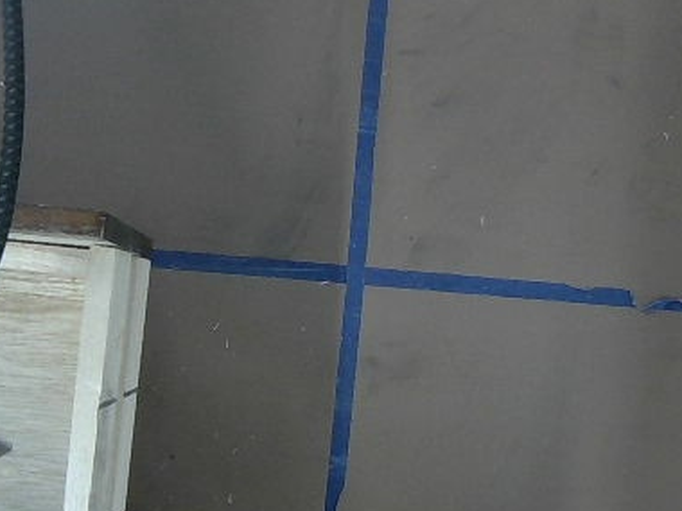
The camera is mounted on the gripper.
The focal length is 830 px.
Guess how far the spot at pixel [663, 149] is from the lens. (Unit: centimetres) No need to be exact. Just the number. 45
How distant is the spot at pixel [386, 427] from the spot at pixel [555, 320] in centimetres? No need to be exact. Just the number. 11
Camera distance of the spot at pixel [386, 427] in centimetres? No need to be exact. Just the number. 46
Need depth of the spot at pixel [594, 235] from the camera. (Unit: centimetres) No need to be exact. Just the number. 45
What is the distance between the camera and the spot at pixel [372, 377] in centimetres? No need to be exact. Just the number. 45
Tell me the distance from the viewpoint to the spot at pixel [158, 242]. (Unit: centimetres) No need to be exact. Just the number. 45
